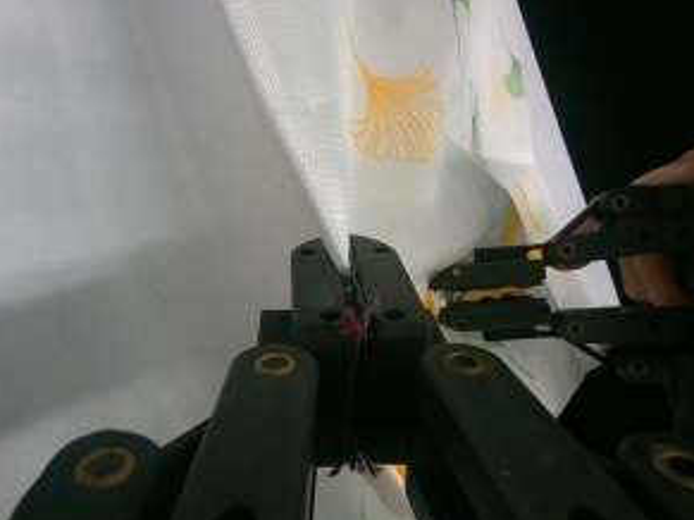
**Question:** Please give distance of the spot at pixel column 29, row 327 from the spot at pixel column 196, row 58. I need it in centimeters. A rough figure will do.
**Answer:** Straight line: 10 centimeters.

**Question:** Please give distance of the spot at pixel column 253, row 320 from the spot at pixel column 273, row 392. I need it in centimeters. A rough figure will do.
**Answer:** Straight line: 9 centimeters.

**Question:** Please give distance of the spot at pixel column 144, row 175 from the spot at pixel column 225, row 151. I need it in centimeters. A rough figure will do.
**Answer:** Straight line: 3 centimeters.

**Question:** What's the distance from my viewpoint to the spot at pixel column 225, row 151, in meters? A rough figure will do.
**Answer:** The camera is 0.16 meters from the spot at pixel column 225, row 151.

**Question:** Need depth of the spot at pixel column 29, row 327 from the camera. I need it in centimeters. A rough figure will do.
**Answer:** It's about 10 centimeters away.

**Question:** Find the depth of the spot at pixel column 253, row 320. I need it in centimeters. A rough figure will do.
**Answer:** Approximately 15 centimeters.

